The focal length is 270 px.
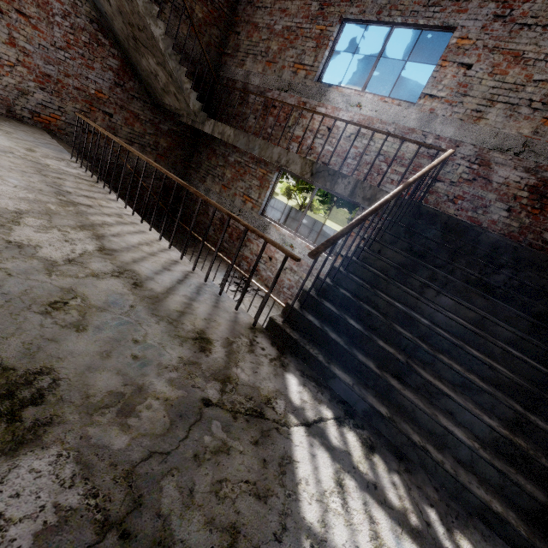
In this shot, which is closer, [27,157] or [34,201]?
[34,201]

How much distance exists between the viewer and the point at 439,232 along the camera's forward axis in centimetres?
353

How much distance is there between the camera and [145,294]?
7.77 feet

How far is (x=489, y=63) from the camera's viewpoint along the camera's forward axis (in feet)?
15.5

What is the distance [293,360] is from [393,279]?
150cm

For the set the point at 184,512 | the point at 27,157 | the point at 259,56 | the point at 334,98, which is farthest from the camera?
the point at 259,56

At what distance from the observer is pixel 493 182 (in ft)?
15.6

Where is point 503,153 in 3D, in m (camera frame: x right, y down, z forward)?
(3.91, -2.05, 4.66)

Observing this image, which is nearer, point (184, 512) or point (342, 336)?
point (184, 512)

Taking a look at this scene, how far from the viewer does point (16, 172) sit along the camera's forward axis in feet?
11.6

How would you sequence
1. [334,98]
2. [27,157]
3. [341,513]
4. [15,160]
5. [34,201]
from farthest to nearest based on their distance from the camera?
[334,98], [27,157], [15,160], [34,201], [341,513]

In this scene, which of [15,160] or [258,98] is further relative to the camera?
[258,98]

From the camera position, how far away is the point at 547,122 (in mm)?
4340

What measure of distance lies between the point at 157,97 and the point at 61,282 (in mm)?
7231

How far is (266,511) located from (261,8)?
34.3 ft

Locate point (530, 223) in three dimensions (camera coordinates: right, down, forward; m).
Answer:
(4.20, -0.84, 4.49)

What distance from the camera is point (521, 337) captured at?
8.18 feet

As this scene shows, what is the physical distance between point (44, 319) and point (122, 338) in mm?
458

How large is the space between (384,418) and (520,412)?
1015 millimetres

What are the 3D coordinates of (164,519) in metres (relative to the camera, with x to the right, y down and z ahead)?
(-0.44, 0.99, 1.10)

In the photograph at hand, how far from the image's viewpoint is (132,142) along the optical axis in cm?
793

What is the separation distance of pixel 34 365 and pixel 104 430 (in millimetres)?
536

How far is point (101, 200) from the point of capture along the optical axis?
12.8 feet
